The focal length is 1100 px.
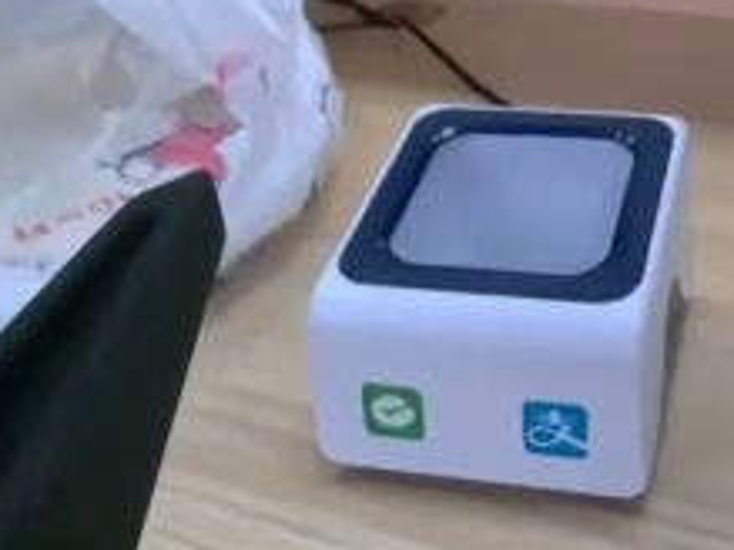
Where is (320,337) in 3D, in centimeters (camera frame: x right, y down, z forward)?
(-1.1, 1.7, 30.6)

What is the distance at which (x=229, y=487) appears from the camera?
337 mm

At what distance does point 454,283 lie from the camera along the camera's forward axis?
296 millimetres

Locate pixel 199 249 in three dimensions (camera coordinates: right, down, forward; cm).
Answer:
(-1.6, -0.3, 11.7)

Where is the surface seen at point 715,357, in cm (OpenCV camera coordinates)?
(11.3, 2.7, 34.3)

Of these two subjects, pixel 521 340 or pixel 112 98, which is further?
pixel 112 98

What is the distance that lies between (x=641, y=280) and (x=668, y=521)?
0.067 meters

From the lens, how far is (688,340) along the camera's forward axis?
0.352 metres

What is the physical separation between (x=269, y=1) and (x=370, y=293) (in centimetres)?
24.0

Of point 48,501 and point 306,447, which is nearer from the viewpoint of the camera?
point 48,501

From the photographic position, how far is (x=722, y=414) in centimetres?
32.1

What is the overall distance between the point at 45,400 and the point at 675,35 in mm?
533

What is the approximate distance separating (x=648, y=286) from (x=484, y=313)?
43mm

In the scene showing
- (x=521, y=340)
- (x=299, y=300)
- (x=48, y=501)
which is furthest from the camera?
(x=299, y=300)

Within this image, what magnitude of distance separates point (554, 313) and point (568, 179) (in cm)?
6.0

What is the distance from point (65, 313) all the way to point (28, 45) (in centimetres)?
50.6

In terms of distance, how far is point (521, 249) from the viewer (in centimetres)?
30.2

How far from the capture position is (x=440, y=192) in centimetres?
33.2

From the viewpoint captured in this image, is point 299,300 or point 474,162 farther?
point 299,300

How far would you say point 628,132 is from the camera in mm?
337

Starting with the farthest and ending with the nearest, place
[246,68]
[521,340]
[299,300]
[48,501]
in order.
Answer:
[246,68]
[299,300]
[521,340]
[48,501]

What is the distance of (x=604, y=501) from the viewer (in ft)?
0.991

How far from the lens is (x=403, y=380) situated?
0.301 meters
